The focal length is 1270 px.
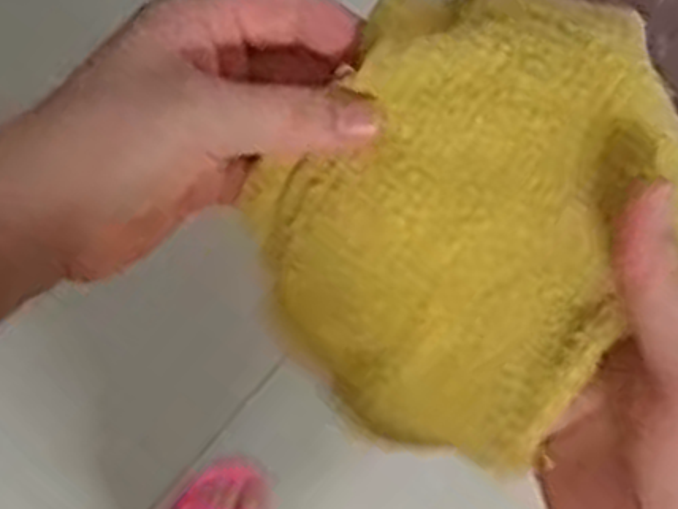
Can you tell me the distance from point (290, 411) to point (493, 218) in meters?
0.984

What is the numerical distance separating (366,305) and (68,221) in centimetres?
10.1

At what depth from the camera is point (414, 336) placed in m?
0.408

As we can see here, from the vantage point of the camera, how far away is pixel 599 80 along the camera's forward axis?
366 mm

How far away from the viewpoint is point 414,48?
389 millimetres

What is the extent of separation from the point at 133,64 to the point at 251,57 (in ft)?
0.138

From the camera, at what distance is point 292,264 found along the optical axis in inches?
16.93

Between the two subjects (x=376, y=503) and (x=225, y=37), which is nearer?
(x=225, y=37)

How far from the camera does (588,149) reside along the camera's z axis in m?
0.366

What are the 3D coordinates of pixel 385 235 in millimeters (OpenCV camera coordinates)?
(15, -6, 406)

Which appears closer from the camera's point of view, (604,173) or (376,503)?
(604,173)

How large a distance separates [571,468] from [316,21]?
0.541ft

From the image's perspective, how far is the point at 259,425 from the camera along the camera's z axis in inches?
53.81

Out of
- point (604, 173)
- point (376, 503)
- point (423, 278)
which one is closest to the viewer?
point (604, 173)

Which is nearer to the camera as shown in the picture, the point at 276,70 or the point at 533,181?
the point at 533,181

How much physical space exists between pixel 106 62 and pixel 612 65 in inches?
5.98

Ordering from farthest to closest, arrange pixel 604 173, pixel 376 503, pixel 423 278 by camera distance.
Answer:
pixel 376 503 > pixel 423 278 > pixel 604 173

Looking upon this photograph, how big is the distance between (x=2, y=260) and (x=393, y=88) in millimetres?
131

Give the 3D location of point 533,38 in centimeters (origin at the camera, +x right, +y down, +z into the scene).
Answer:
(5.7, -6.3, 37.7)

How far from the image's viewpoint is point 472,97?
381 mm

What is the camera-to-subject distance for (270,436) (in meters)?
1.356

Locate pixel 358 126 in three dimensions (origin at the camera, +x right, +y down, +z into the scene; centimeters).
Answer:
(0.6, -4.0, 40.0)

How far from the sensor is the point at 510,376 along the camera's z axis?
1.278 ft
